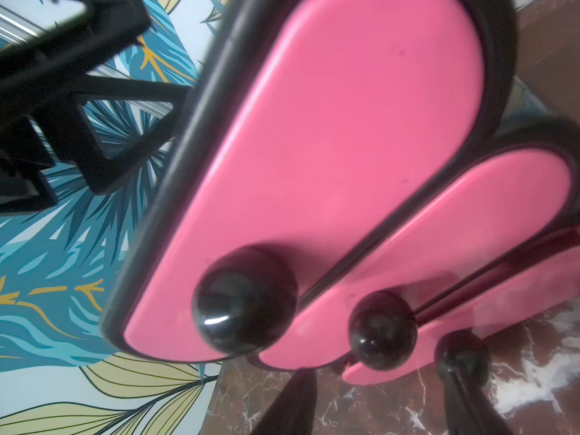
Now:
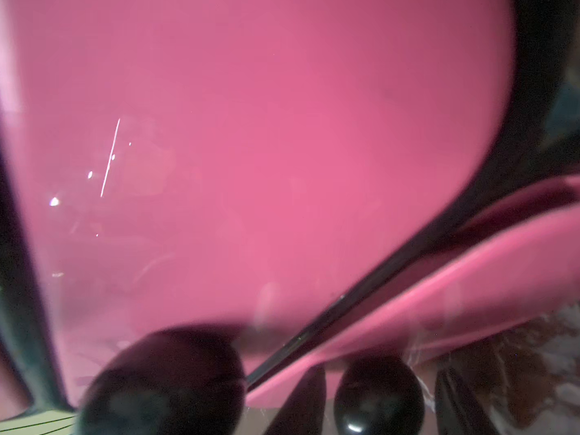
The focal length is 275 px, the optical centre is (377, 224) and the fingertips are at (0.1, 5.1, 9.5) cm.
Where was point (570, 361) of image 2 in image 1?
[569, 324]
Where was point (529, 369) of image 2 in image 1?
[545, 332]
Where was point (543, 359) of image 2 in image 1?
[554, 325]
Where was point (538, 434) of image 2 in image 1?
[553, 367]
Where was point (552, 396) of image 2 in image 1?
[560, 345]
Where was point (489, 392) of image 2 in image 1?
[520, 349]
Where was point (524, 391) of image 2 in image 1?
[543, 345]
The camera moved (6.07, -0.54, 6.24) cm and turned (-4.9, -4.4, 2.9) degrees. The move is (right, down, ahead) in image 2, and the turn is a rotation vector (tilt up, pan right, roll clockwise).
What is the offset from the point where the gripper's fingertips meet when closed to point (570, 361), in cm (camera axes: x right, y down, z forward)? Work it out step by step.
In image 1: (569, 324)
Lens distortion: small
Without the rotation = (569, 324) rotated by (4.9, 4.4, -2.9) degrees = (601, 293)
Parallax in y = 293 − 361 = -68 px
Pixels from centre = 293 − 224 = 69 px
Depth = (focal length × move down − pixels from centre × move ahead) / parallax = (275 × (-0.54) − 69 × 6.24) / (-68) = (-148.5 − 430.56) / (-68) = -579.06 / (-68) = 8.5 cm
Right of the camera ≈ 6.0 cm
Down from the camera ≈ 4.0 cm
From the fingertips = (right, down, depth) − fingertips = (6.0, 4.0, 8.5) − (0.1, 5.1, 9.5) = (5.9, -1.1, -1.0) cm
Would closing now pinch that exact spot? no
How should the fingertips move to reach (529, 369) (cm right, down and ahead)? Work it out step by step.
In image 1: (545, 332)
Lens distortion: small
Without the rotation = (545, 332) rotated by (4.9, 4.4, -2.9) degrees = (575, 301)
Parallax in y = 301 − 369 = -68 px
Pixels from centre = 301 − 224 = 77 px
Depth = (focal length × move down − pixels from centre × move ahead) / parallax = (275 × (-0.54) − 77 × 6.24) / (-68) = (-148.5 − 480.48) / (-68) = -628.98 / (-68) = 9.2 cm
Right of the camera ≈ 5.1 cm
Down from the camera ≈ 4.6 cm
From the fingertips = (right, down, depth) − fingertips = (5.1, 4.6, 9.2) − (0.1, 5.1, 9.5) = (5.0, -0.5, -0.3) cm
Would closing now pinch that exact spot? no
